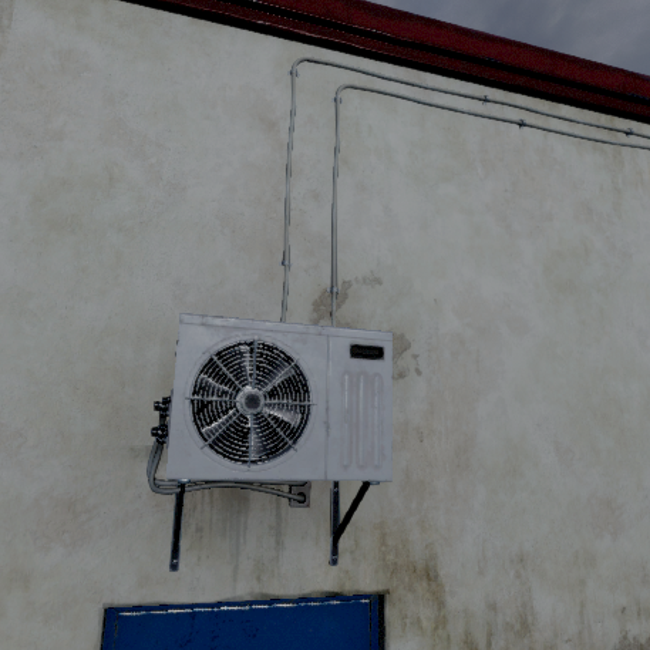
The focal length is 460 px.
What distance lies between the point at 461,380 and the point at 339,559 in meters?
1.00

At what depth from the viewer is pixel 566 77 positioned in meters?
2.78

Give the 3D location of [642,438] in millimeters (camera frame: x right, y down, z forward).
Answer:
(1662, 605, 2537)

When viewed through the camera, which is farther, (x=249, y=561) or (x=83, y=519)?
(x=249, y=561)

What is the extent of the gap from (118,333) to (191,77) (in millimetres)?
1264

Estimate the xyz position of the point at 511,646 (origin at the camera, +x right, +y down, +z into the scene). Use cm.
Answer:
(82, 144, 207)

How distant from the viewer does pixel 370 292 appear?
2205 mm

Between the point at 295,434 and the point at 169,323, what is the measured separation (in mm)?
724

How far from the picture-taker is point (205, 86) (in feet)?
7.04

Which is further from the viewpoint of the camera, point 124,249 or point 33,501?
point 124,249

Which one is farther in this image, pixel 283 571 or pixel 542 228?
pixel 542 228

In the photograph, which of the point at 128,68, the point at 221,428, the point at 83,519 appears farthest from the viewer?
the point at 128,68

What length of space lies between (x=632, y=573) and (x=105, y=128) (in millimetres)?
3266

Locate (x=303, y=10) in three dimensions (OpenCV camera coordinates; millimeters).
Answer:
(-115, -1560, 2301)

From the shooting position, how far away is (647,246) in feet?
9.29

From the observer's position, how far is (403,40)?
2.47 meters

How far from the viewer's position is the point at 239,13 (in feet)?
7.27

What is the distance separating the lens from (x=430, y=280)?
7.61ft

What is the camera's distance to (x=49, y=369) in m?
1.70

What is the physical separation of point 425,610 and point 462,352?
1.17 m

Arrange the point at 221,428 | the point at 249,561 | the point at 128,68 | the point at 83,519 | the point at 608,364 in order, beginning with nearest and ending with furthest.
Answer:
the point at 221,428 < the point at 83,519 < the point at 249,561 < the point at 128,68 < the point at 608,364

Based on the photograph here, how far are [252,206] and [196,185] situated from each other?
0.27m

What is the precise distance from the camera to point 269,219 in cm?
211
